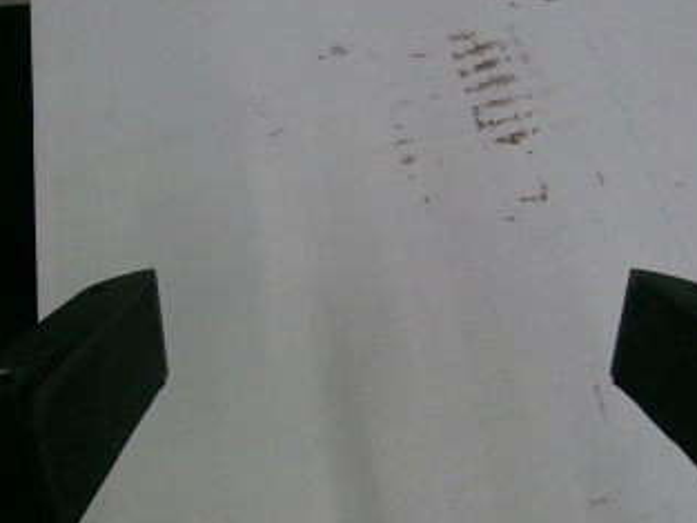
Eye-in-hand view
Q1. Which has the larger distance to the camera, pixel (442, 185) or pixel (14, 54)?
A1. pixel (14, 54)

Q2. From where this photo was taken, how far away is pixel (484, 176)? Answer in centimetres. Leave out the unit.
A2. 23.9

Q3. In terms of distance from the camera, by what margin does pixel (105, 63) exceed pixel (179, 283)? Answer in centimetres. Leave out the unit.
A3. 3.4

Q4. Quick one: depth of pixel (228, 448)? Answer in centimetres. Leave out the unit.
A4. 20.4

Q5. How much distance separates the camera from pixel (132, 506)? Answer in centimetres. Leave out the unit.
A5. 19.7

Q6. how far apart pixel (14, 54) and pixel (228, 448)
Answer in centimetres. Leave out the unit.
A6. 38.7

